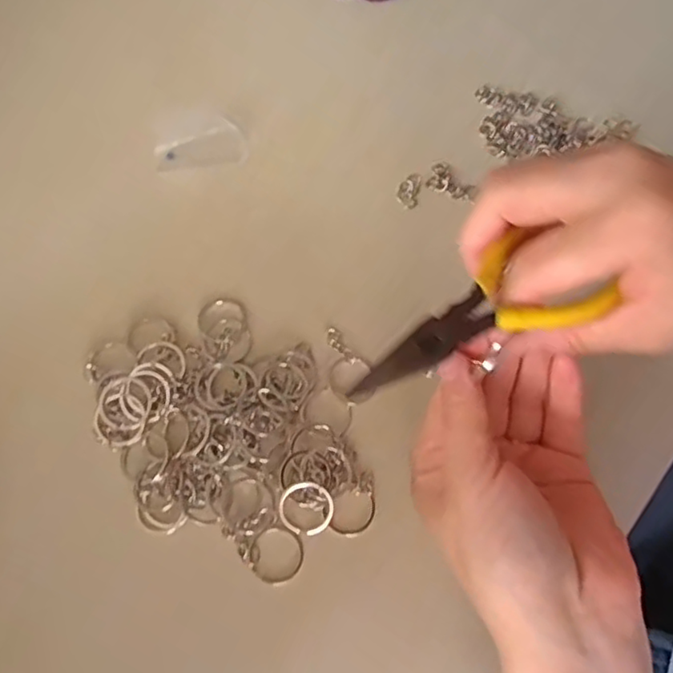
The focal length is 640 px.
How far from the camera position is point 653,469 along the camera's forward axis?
0.311 m

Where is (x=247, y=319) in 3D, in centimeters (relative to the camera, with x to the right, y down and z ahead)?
(-4.5, -0.9, 32.5)

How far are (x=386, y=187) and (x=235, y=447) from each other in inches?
6.41

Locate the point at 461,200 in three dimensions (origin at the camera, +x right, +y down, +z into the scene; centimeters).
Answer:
(6.8, -7.4, 34.9)

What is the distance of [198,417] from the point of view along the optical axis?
301mm

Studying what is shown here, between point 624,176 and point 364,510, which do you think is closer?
point 624,176

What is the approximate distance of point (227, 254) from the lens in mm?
336

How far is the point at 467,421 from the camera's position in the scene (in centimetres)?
24.4

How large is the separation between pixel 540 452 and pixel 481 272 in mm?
92

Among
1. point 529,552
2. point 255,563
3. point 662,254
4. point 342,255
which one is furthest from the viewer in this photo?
point 342,255

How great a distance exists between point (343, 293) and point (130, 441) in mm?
127

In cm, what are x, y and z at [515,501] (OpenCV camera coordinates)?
(6.4, 5.9, 22.7)

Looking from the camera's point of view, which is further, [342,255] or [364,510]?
[342,255]

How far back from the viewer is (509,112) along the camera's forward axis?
1.208ft

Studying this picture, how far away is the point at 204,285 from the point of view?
0.331m

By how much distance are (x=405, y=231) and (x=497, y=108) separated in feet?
0.319

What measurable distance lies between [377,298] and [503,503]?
0.446 feet

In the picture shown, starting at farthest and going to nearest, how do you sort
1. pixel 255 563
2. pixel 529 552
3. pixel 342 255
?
pixel 342 255 > pixel 255 563 > pixel 529 552

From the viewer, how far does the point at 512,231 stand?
224mm

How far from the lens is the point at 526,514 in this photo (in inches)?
8.85

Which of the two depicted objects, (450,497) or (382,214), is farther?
(382,214)

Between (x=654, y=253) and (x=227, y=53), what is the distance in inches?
11.12

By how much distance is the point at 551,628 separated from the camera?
0.701ft
